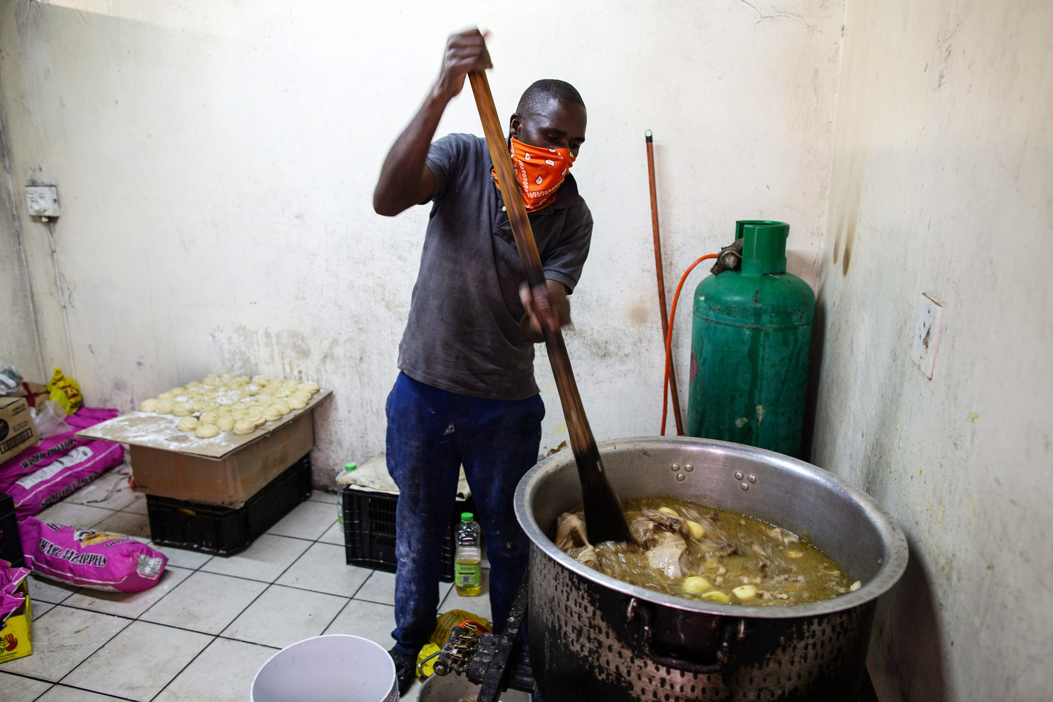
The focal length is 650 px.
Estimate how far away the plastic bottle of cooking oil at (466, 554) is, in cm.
263.9
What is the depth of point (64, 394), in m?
3.703
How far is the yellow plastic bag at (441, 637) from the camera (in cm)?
232.0
